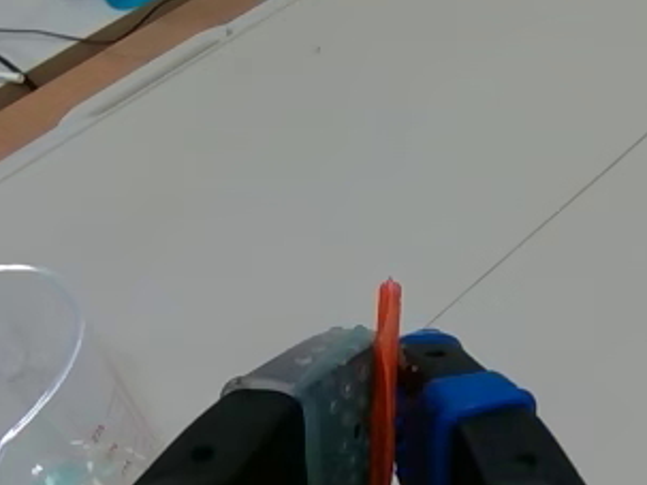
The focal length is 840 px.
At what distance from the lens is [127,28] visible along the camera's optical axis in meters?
1.036

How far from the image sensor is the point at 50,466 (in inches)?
10.22

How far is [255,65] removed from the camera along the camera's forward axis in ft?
1.676

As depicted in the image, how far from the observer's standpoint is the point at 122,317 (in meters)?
0.393

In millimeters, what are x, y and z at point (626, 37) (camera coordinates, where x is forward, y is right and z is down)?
(453, 166, -113)

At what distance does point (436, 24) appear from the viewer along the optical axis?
502mm

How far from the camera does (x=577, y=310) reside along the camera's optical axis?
1.089 ft

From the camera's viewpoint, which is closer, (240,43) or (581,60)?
(581,60)

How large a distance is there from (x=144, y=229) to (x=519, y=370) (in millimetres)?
205

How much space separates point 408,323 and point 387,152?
0.114 metres

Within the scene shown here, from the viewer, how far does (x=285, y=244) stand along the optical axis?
1.322 feet

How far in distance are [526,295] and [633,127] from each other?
119mm

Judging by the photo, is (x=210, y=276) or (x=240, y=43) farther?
(x=240, y=43)

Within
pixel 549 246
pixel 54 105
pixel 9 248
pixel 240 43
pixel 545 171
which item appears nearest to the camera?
pixel 549 246

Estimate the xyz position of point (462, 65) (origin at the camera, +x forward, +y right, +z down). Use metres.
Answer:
(0.469, 0.077, -0.097)

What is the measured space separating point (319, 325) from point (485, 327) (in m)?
0.071

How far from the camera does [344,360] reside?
0.113 meters
